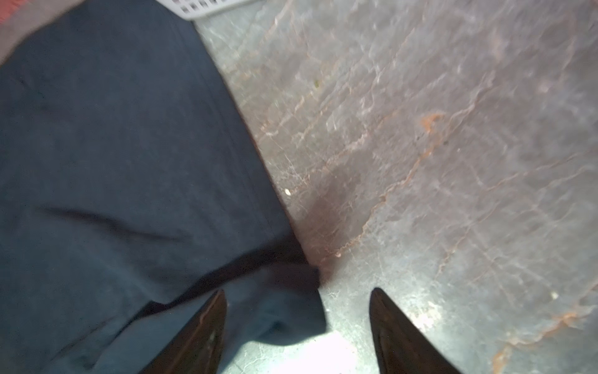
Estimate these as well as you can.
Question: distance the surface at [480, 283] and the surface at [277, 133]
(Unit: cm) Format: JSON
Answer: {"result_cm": 19.0}

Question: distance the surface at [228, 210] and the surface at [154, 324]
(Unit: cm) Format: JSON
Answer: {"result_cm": 11.4}

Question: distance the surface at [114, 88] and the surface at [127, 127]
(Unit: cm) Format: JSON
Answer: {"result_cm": 5.4}

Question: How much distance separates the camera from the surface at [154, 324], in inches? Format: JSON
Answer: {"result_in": 7.4}

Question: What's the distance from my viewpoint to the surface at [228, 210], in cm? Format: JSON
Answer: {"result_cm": 19.6}

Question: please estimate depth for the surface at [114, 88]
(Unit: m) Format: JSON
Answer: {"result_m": 0.248}

